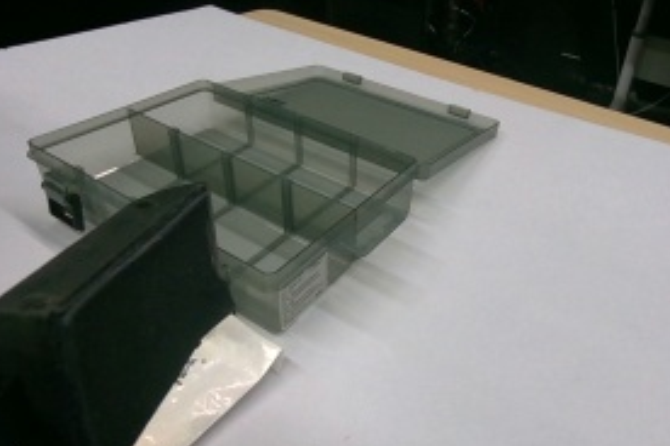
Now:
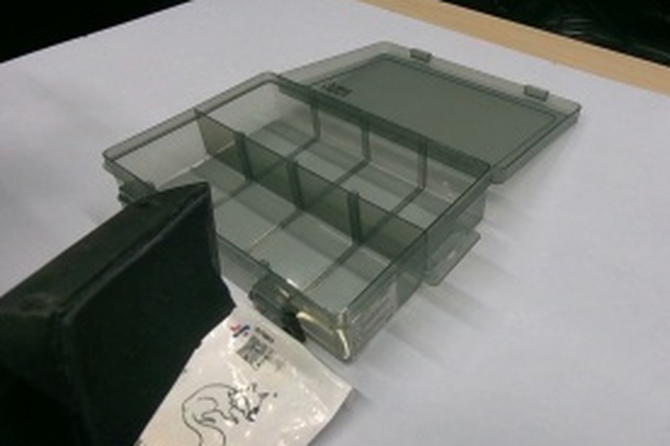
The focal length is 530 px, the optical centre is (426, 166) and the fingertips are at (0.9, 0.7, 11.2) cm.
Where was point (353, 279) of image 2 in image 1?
[282, 260]
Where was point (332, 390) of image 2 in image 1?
[261, 355]
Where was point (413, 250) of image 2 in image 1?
[344, 226]
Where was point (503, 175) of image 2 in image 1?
[428, 172]
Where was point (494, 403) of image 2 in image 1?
[418, 364]
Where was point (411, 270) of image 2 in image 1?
[341, 245]
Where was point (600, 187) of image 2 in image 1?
[516, 188]
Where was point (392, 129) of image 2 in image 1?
[325, 130]
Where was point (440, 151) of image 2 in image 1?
[370, 148]
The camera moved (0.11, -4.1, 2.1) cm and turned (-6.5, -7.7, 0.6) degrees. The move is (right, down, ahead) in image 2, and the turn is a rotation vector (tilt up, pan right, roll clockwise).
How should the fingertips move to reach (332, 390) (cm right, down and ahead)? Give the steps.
In image 1: (261, 355)
Lens distortion: small
Without the rotation = (261, 355) rotated by (6.5, 7.7, -0.6) degrees = (342, 286)
Parallax in y = 286 - 390 = -104 px
Pixels from centre = 286 - 166 = 120 px
Depth = (focal length * move down - pixels from centre * move ahead) / parallax = (530 * (-4.1) - 120 * 2.1) / (-104) = (-2173 - 252) / (-104) = -2425 / (-104) = 23.3 cm
Right of the camera ~ -4.1 cm
Down from the camera ~ 10.0 cm
From the fingertips = (right, down, depth) - fingertips = (-4.1, 10.0, 23.3) - (0.9, 0.7, 11.2) = (-5.0, 9.3, 12.1) cm
Between the fingers? no
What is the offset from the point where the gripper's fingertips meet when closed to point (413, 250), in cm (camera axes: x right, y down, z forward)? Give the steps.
In image 1: (344, 226)
Lens distortion: small
Without the rotation = (344, 226) rotated by (6.5, 7.7, -0.6) degrees = (417, 166)
Parallax in y = 166 - 250 = -84 px
Pixels from centre = 166 - 166 = 0 px
Depth = (focal length * move down - pixels from centre * move ahead) / parallax = (530 * (-4.1) - 0 * 2.1) / (-84) = (-2173 - 0) / (-84) = -2173 / (-84) = 25.9 cm
Right of the camera = (x - centre x) * depth / focal length = (413 - 426) * 25.9 / 530 = -0.6 cm
Down from the camera = (y - centre y) * depth / focal length = (250 - 166) * 25.9 / 530 = 4.1 cm
From the fingertips = (right, down, depth) - fingertips = (-0.6, 4.1, 25.9) - (0.9, 0.7, 11.2) = (-1.5, 3.4, 14.7) cm
Between the fingers? no
